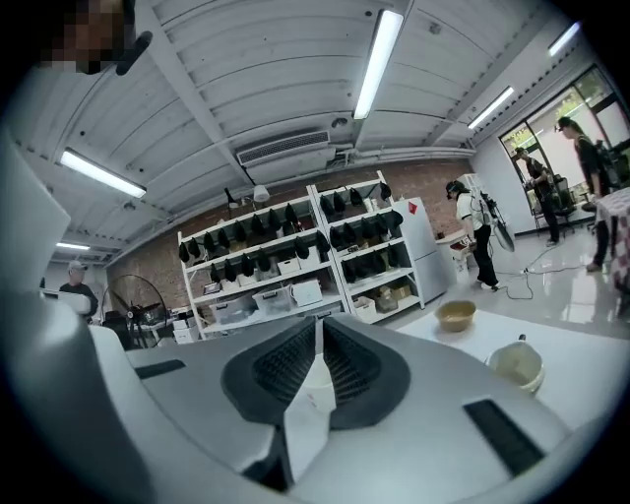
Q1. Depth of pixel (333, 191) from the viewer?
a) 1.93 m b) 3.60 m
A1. a) 1.93 m

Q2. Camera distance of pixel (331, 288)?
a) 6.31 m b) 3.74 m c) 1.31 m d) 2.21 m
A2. d) 2.21 m

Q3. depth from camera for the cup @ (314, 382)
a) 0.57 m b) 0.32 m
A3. b) 0.32 m

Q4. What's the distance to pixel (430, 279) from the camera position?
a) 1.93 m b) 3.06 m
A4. a) 1.93 m

